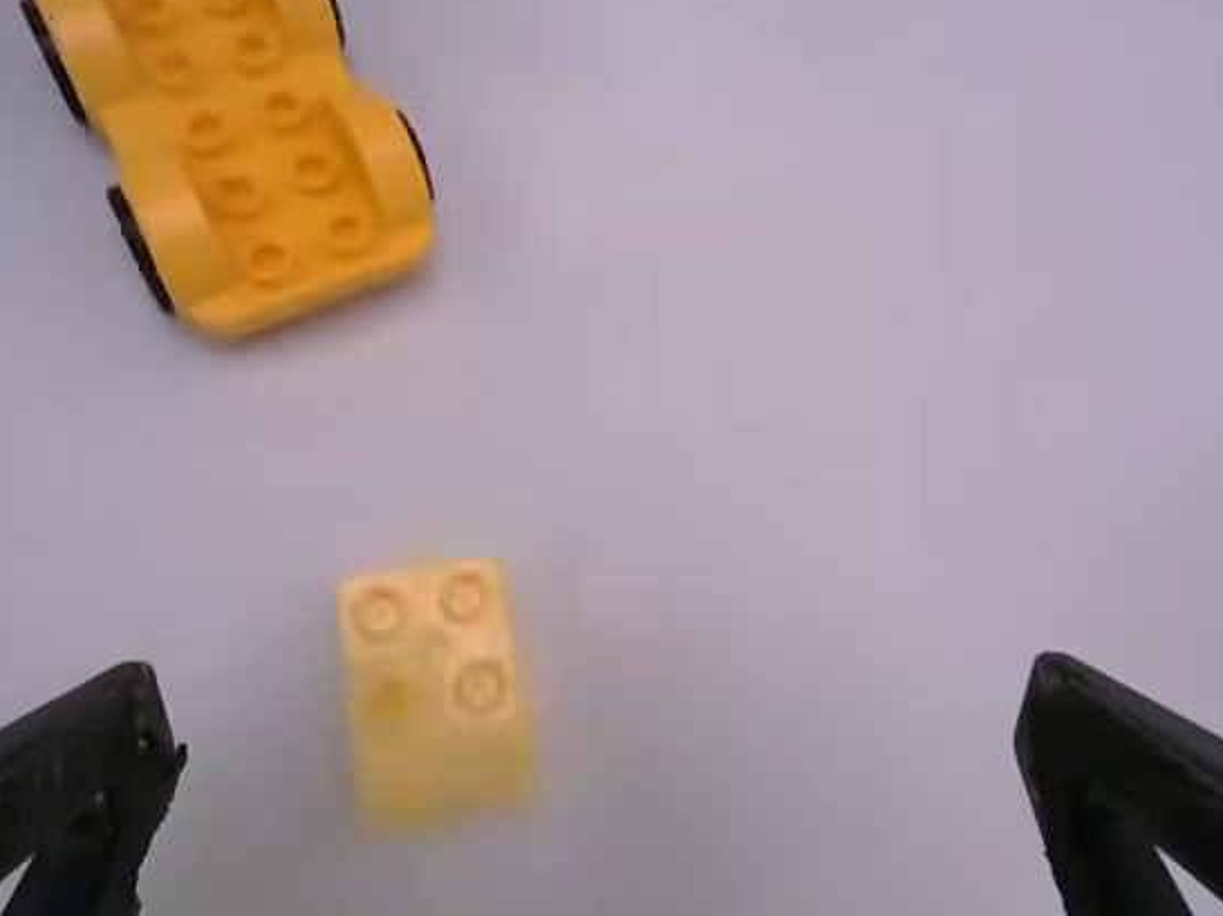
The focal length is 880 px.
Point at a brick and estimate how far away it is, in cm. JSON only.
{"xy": [433, 690], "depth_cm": 15.6}
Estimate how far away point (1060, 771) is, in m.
0.087
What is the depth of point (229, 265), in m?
0.169
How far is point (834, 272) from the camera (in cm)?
23.1
